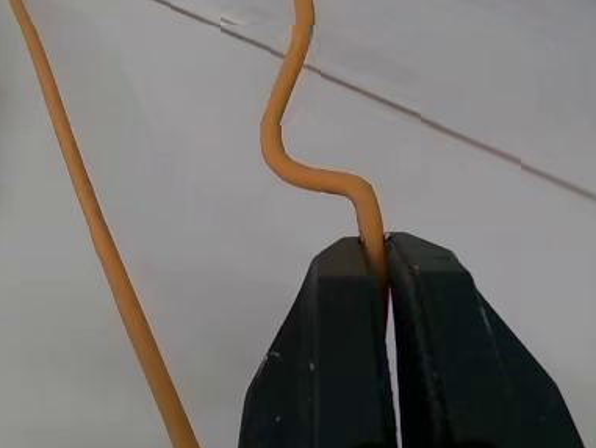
Of the spot at pixel (369, 339) and the spot at pixel (7, 158), the one farther from the camera is the spot at pixel (7, 158).
Measured from the camera, the spot at pixel (546, 174) sits behind the spot at pixel (8, 168) by 8 centimetres.
Along the camera's viewing axis, the spot at pixel (240, 25) is 26 centimetres out.
Between the spot at pixel (448, 265) and the spot at pixel (163, 35), the one more in the foreground is the spot at pixel (448, 265).
Going straight from the spot at pixel (448, 265) to the spot at pixel (546, 174) covers 22 centimetres.
Straight-line distance, the spot at pixel (369, 339) to the spot at pixel (163, 35): 21 centimetres.
